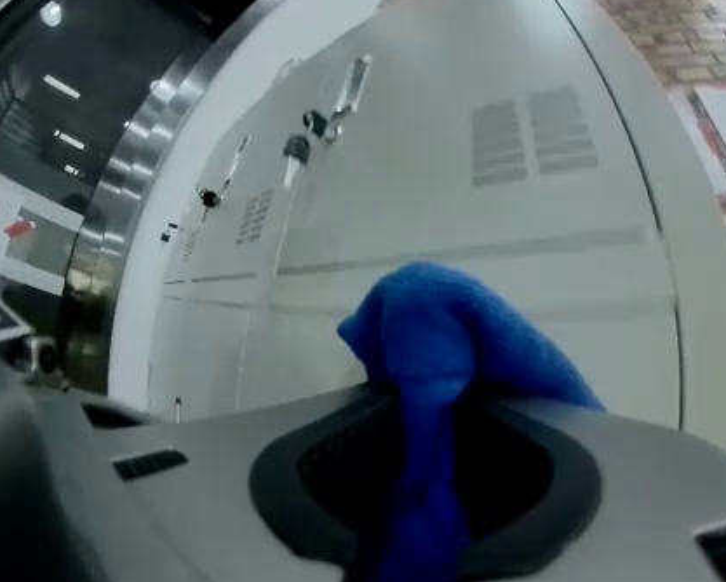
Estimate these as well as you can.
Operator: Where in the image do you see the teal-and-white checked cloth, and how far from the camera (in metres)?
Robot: I'd need a view that shows the teal-and-white checked cloth, and this one doesn't.
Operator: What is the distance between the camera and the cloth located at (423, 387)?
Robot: 0.091 metres.
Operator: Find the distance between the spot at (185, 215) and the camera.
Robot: 0.640 metres.
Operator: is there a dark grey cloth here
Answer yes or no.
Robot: No.
